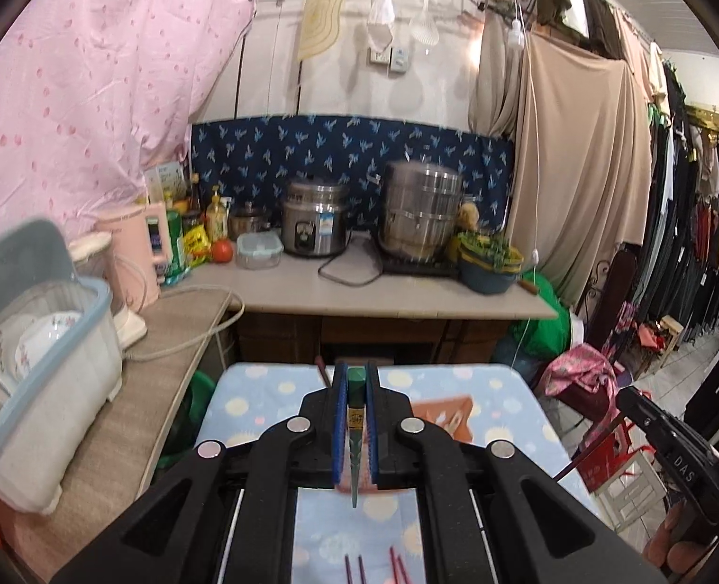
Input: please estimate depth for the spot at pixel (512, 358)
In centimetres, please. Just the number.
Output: 109.3
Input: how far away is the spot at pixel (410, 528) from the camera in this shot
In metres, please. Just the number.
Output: 0.307
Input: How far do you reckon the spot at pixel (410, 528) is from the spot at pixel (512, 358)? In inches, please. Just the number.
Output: 38.4
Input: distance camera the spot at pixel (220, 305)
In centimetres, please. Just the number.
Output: 65.3
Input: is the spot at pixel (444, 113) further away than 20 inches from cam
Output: Yes.
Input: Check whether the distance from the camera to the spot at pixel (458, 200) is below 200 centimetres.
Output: Yes.
